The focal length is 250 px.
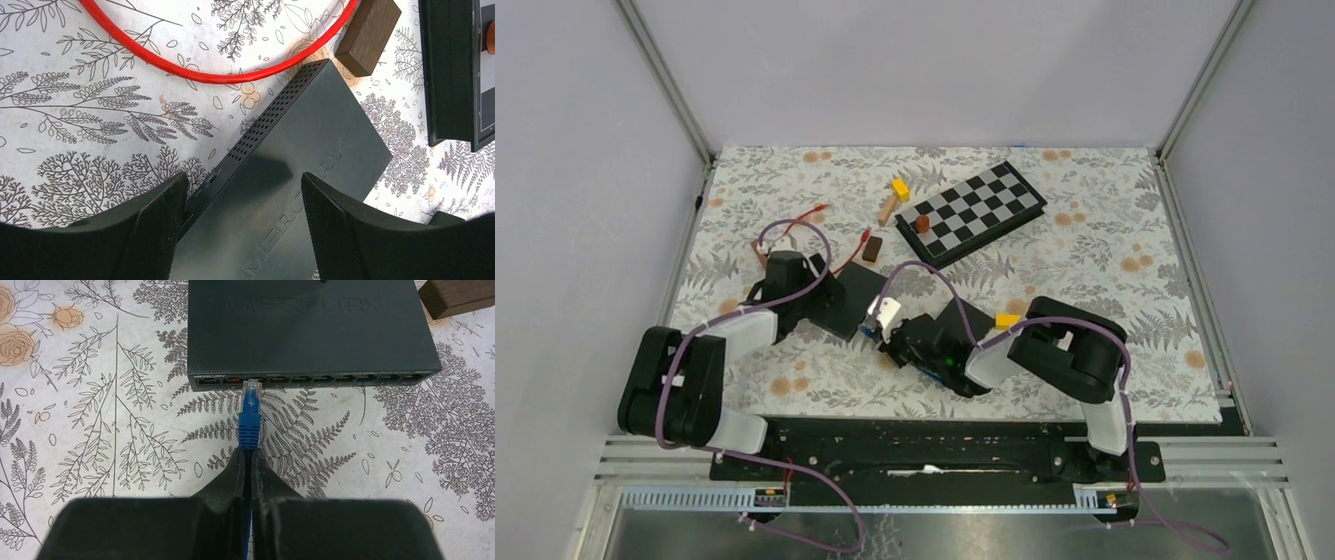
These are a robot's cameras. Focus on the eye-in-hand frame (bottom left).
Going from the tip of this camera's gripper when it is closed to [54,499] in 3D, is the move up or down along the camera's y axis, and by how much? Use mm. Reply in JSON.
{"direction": "down", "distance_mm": 25}

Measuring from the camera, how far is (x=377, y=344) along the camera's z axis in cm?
15.8

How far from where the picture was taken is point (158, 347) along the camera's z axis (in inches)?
6.87

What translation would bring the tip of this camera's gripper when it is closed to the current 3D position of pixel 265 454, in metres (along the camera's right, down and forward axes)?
(0.010, 0.001, 0.009)

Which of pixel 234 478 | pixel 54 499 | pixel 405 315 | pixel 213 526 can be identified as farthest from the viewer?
pixel 405 315

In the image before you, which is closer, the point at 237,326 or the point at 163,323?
the point at 237,326

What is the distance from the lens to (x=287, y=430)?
0.164 m

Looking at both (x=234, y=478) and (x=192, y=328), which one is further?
(x=192, y=328)

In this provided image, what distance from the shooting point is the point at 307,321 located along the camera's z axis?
0.524ft

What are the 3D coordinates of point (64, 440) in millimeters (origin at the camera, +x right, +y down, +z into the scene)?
(-112, 10, 151)

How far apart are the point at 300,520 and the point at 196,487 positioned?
126 mm

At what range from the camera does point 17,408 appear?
0.155 metres

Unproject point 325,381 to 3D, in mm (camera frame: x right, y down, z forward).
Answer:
(49, -27, 164)

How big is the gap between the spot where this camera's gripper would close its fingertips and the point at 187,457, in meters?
0.037

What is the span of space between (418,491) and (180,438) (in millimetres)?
153

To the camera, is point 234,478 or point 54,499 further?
point 54,499

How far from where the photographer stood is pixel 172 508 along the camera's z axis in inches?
1.30

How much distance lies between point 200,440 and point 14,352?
138 millimetres

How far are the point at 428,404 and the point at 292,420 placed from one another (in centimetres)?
10.0

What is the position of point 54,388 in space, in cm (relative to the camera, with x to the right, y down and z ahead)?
(-12.6, -2.2, 16.0)

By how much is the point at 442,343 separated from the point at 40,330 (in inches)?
11.60

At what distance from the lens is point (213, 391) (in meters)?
0.168

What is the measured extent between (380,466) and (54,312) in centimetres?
24.7

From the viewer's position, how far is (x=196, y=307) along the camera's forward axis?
157 mm

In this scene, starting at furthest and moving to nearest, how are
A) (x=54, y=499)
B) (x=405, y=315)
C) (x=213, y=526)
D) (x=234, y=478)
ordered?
1. (x=405, y=315)
2. (x=54, y=499)
3. (x=234, y=478)
4. (x=213, y=526)

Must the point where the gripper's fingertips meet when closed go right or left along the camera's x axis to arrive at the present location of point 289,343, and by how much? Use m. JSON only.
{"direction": "right", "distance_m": 0.025}

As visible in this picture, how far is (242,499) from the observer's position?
7.6 centimetres
